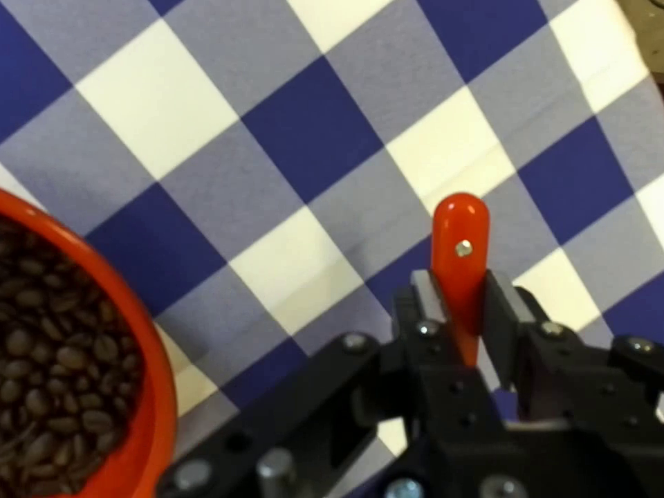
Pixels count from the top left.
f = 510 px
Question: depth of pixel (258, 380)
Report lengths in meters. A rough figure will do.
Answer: 0.24

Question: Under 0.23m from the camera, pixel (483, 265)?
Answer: Yes

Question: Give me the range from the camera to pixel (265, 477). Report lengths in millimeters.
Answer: 83

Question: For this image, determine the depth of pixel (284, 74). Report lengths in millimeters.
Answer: 203

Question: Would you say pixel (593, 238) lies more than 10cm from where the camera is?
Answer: Yes

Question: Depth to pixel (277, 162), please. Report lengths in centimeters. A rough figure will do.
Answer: 21

